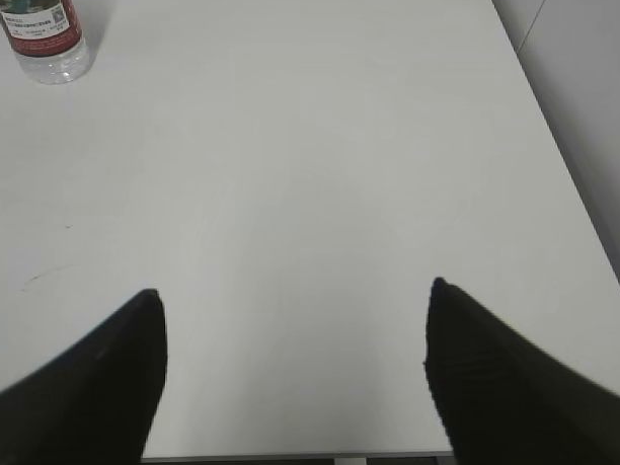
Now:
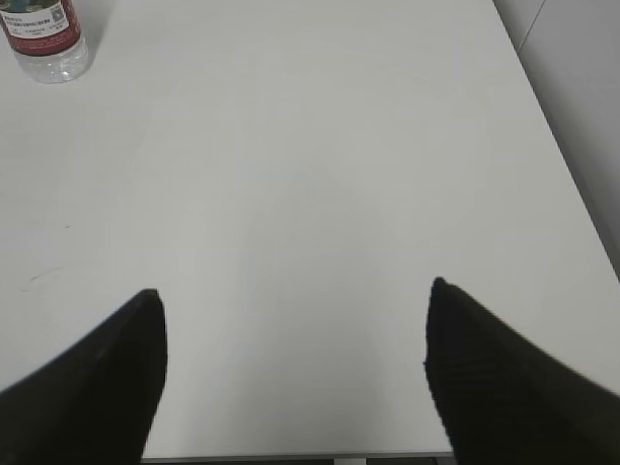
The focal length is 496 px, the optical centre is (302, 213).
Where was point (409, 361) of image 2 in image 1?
[410, 361]
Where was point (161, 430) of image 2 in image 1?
[162, 430]
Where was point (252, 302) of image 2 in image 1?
[253, 302]
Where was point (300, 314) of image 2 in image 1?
[301, 315]
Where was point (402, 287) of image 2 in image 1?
[402, 287]
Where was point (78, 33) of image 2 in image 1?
[79, 34]
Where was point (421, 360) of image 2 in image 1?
[422, 360]
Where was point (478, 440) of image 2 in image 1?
on the gripper
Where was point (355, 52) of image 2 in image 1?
[355, 53]
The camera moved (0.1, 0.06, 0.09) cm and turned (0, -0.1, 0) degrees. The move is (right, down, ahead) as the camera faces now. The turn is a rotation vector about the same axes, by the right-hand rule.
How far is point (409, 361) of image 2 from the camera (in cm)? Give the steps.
In image 1: (410, 361)
Lens distortion: small
With the camera's turn undone = (410, 361) rotated by (0, 0.1, 0) degrees = (411, 361)
Disparity in x = 411 − 409 = 2 px, too small to triangulate
Depth ≈ 32.2 cm
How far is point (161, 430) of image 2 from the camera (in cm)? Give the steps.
In image 1: (162, 430)
Lens distortion: small
With the camera's turn undone = (162, 430) rotated by (0, 0.1, 0) degrees = (163, 430)
Disparity in x = 163 − 161 = 2 px, too small to triangulate
Depth ≈ 28.8 cm
